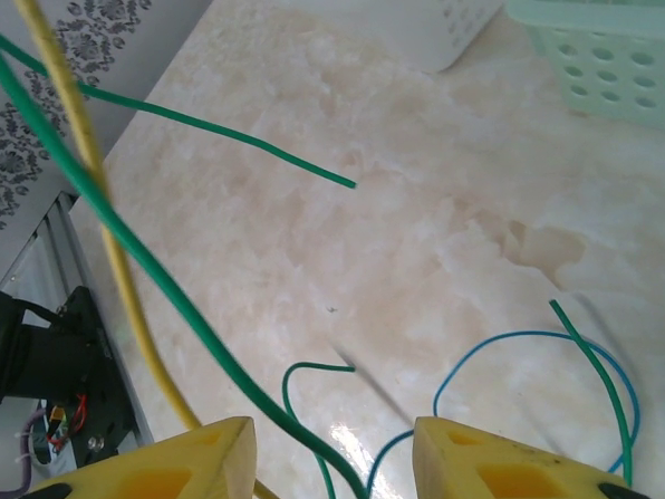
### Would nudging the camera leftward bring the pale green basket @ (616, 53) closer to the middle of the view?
no

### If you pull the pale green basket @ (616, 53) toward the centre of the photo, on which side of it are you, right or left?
left

